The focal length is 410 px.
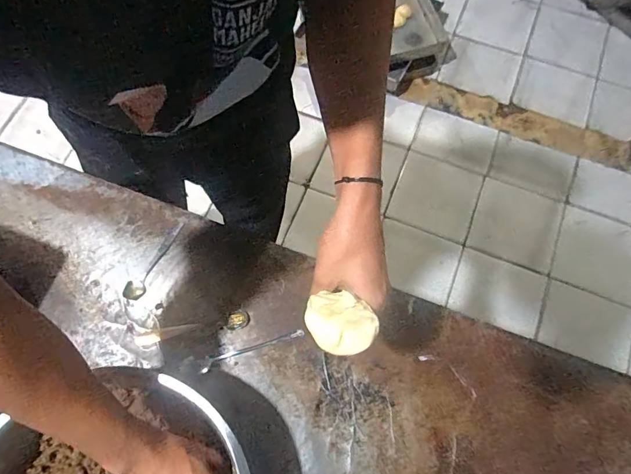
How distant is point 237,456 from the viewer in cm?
46.5

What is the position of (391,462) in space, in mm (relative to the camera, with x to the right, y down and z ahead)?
(107, 323, 584)

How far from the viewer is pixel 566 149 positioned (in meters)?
1.647

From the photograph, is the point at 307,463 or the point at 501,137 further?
the point at 501,137

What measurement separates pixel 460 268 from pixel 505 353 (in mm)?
831

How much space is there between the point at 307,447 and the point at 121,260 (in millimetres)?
410

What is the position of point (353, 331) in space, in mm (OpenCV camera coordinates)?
(35, 90, 390)

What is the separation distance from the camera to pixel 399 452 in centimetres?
58.9

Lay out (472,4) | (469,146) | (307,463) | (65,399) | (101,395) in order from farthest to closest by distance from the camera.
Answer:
(472,4)
(469,146)
(307,463)
(101,395)
(65,399)

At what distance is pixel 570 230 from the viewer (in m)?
1.659

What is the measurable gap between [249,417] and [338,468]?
14.5cm

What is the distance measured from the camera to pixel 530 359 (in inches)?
25.39

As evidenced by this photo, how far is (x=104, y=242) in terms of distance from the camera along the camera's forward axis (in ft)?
2.187

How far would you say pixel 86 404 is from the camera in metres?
0.379

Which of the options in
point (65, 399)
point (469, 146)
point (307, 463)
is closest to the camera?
point (65, 399)

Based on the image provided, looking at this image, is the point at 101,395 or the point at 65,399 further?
the point at 101,395

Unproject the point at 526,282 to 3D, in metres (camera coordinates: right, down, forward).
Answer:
(0.723, 0.159, 1.464)

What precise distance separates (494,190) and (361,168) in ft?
4.450

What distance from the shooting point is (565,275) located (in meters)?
1.610

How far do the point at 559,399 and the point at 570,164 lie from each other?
4.177 feet

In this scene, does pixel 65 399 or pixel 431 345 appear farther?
pixel 431 345

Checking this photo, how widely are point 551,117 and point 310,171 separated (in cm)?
97.0

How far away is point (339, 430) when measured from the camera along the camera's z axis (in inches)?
23.36
